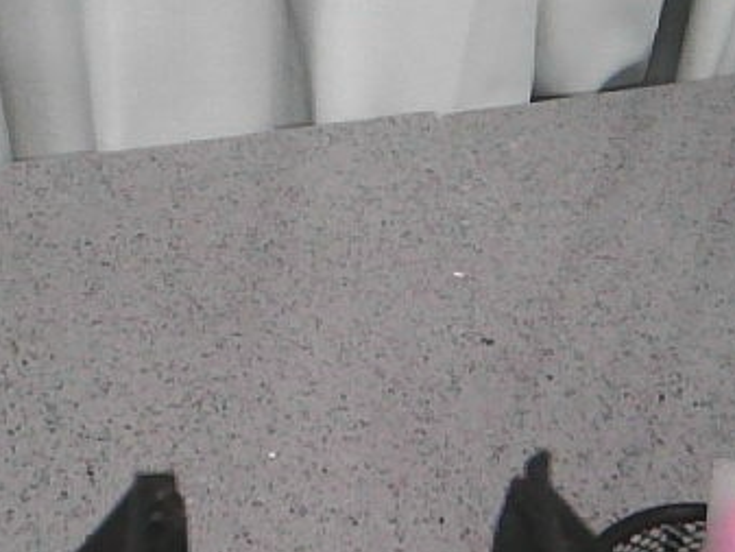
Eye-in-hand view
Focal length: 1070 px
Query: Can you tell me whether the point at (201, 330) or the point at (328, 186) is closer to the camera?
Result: point at (201, 330)
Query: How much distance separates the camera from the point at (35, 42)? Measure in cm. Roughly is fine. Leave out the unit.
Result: 48
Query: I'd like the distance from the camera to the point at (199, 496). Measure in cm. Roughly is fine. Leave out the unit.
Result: 38
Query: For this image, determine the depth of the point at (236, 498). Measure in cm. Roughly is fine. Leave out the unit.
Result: 38
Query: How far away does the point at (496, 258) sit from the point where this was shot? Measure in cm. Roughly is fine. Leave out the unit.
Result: 49
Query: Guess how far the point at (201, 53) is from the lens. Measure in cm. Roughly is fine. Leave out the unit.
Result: 50
